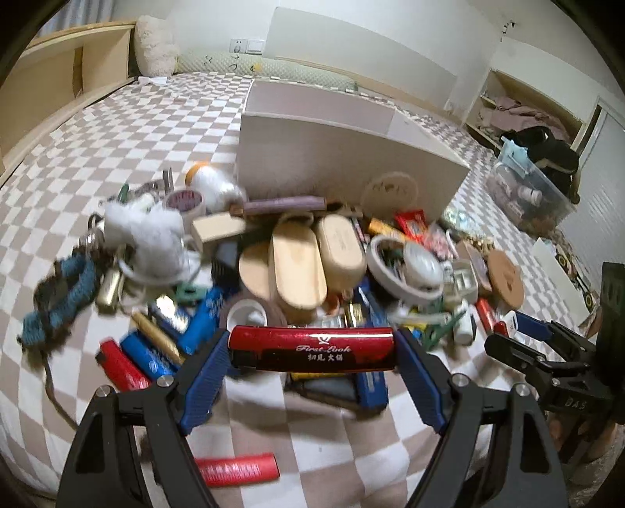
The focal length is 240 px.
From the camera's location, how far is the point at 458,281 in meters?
0.226

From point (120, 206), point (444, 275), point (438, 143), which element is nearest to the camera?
point (120, 206)

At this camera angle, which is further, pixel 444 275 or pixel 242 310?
pixel 444 275

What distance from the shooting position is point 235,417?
5.21 inches

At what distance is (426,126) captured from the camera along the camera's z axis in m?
0.890

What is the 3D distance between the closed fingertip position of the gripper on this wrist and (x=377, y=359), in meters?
0.042

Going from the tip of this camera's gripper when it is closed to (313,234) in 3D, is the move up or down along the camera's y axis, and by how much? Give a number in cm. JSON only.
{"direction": "up", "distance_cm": 6.5}

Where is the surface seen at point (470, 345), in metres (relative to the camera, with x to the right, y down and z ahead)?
(0.179, 0.086, 0.214)

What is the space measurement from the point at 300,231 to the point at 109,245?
0.556ft

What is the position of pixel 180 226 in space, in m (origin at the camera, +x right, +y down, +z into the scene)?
(-0.099, -0.031, 0.163)

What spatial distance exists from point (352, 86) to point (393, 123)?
2.623 ft

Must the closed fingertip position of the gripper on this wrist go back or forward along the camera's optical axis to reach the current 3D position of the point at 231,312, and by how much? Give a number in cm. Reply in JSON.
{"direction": "forward", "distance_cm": 2.6}

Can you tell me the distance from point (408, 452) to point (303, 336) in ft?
0.448

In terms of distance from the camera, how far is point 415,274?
20.6 cm

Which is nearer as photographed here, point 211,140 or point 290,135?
point 290,135

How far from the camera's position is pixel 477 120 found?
1.169 m

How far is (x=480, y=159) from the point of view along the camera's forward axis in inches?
33.81

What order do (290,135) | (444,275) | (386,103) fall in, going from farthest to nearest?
(386,103) > (444,275) > (290,135)

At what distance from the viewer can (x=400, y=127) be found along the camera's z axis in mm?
410

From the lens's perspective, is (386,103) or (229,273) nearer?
(229,273)

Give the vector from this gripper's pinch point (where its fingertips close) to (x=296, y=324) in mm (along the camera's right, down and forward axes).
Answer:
(-10, 9, 48)

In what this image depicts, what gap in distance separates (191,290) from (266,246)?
7.9 cm

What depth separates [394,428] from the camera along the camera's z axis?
0.146 m

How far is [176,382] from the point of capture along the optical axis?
0.069m

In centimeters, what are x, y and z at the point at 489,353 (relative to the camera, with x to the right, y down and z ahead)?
(13.4, 6.4, 13.4)

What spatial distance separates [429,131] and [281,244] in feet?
3.470

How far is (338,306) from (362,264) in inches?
1.68
